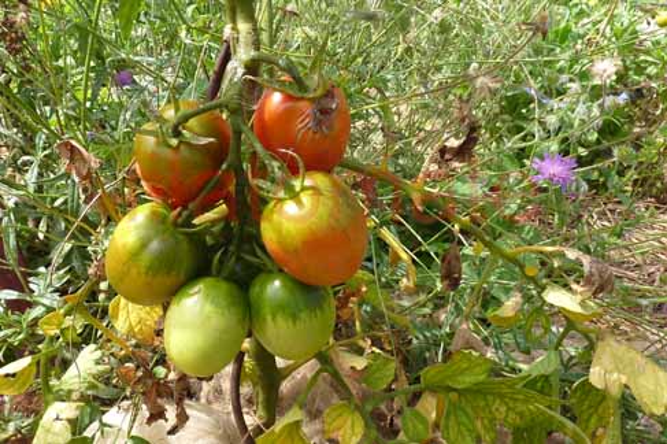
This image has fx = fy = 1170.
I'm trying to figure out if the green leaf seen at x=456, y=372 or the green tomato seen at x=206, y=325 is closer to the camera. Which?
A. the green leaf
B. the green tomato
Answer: B
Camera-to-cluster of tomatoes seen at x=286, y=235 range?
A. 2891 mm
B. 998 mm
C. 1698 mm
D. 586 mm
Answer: D
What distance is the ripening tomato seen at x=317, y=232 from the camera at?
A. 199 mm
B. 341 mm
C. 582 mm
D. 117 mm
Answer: C
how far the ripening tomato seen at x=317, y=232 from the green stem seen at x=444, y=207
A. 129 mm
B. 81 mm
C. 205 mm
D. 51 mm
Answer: A
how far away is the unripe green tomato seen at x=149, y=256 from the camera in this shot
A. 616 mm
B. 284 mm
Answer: A
